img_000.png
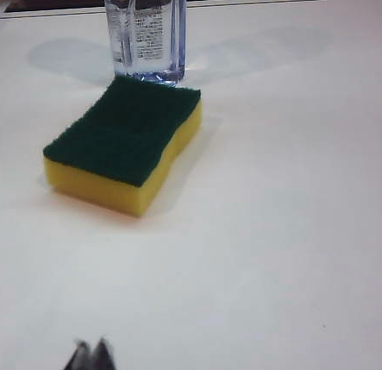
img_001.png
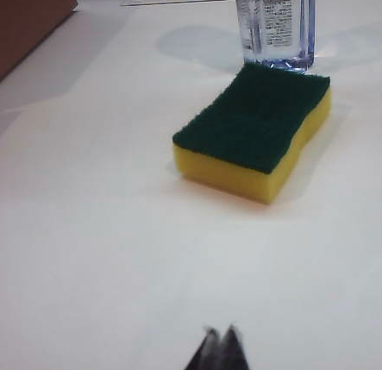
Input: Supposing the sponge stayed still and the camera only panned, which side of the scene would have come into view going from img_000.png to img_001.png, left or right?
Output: left
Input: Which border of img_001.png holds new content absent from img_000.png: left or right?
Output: left
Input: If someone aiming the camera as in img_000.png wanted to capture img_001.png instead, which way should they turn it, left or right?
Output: left
